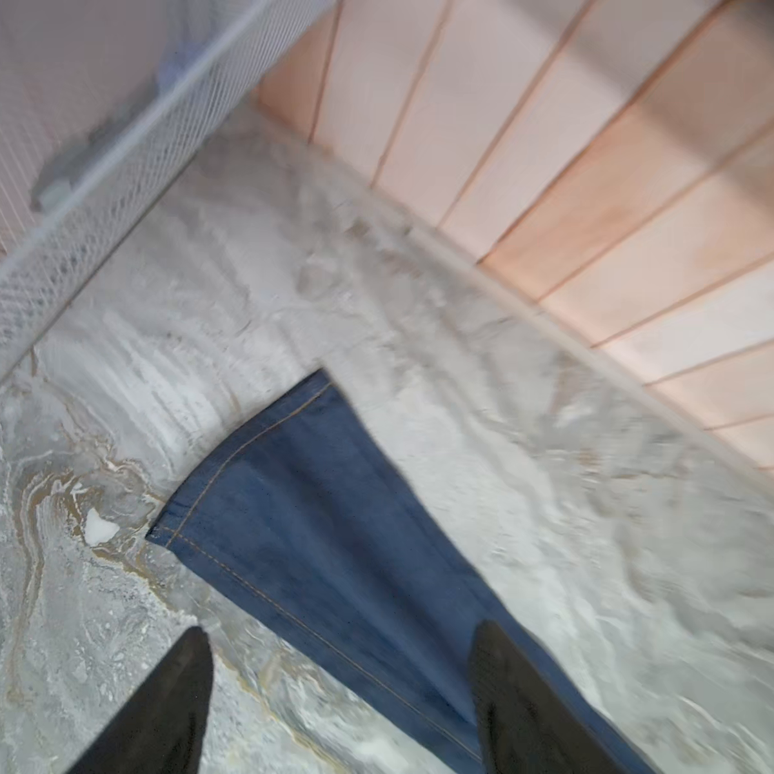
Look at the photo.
Which way is the denim at (295, 520) from the fingertips, left or right, and how far? Reply in plain English. It comes to 3.1cm left.
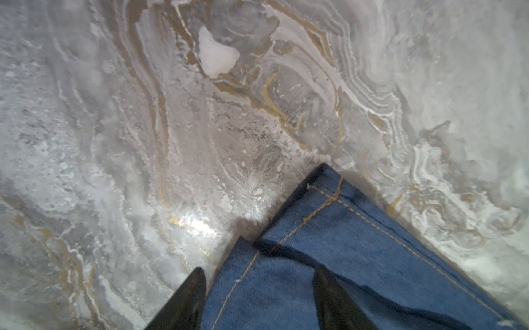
Which way is the denim at (329, 228) from the fingertips, left or right, and how far? Reply in plain English. It comes to 4.5cm right.
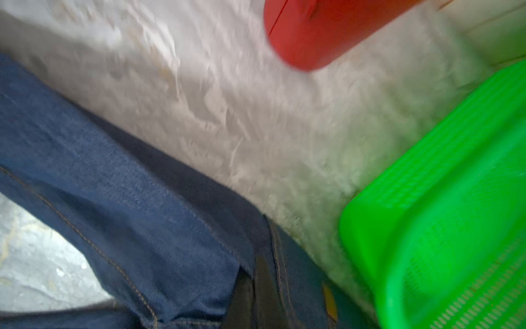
Which way is the green perforated basket at (399, 223) from the fingertips, left or right, and how far? Reply in plain English. It comes to 9.9cm right.
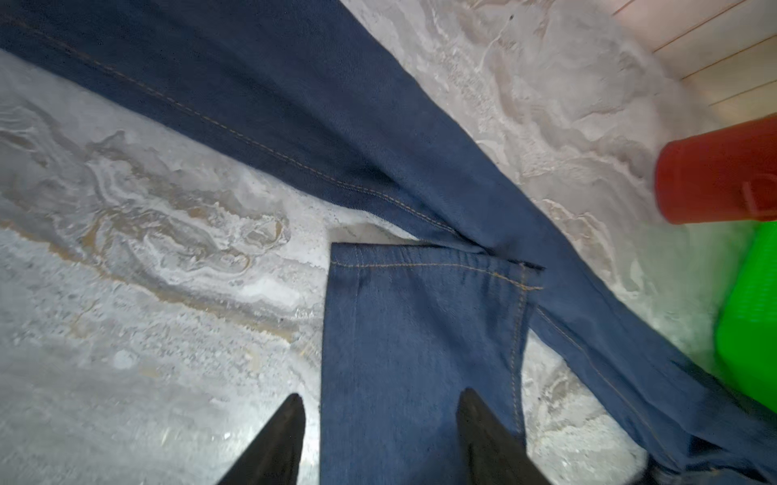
Which way is the denim at (271, 79) from the fingertips, left or right, and how far? Reply in plain English. It comes to 6.7cm left.
